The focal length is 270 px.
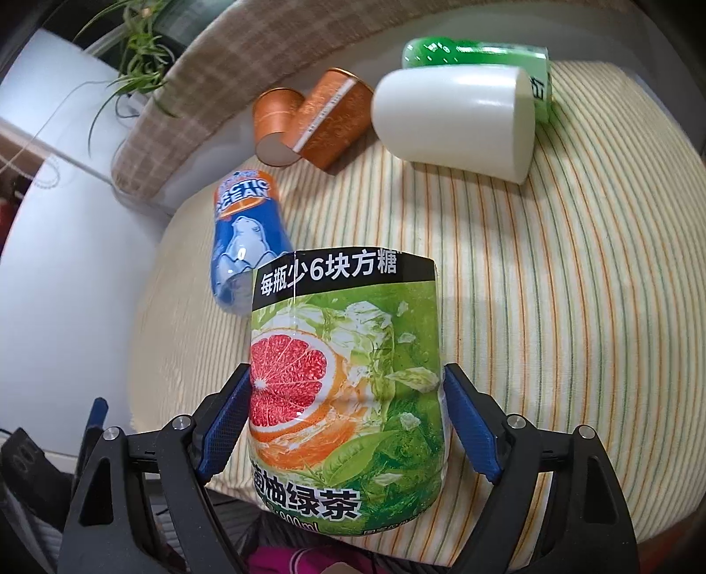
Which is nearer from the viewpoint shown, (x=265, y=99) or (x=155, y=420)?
(x=265, y=99)

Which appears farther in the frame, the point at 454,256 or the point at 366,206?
the point at 366,206

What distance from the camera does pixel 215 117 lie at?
12.48 inches

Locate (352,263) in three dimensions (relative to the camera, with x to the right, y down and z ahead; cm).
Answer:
(0.2, -0.9, 8.2)

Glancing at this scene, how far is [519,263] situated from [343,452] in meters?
0.134

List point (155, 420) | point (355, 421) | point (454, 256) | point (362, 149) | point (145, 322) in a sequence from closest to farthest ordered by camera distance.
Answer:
point (355, 421), point (454, 256), point (362, 149), point (155, 420), point (145, 322)

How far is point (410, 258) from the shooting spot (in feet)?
0.291

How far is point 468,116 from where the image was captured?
108mm

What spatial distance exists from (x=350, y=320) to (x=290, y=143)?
197mm

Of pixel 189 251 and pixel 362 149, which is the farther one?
pixel 189 251

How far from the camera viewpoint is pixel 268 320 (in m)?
0.088

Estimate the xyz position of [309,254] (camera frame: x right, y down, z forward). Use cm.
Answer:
(-1.2, -1.2, 8.4)

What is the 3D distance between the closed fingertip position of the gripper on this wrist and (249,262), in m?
0.093

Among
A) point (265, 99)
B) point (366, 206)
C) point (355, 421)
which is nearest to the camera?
point (355, 421)

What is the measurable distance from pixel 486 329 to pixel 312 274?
0.339 ft

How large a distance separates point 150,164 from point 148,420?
476 mm

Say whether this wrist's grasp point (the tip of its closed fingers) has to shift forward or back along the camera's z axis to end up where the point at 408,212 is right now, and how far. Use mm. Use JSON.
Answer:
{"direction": "forward", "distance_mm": 54}

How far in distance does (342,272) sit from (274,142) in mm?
232

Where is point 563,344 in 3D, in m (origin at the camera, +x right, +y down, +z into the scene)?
(0.113, 0.027, 0.107)

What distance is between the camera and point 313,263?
84 millimetres

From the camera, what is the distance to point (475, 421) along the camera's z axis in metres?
0.075

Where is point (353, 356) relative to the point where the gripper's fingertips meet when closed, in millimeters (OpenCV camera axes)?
(1, -18, -52)

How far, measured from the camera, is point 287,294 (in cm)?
8.5

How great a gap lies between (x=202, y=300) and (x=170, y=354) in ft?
0.340

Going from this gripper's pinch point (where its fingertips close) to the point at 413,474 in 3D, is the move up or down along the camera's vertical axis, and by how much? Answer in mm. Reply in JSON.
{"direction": "down", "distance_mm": 20}

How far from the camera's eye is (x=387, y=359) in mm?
78

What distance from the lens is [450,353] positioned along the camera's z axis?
141 mm
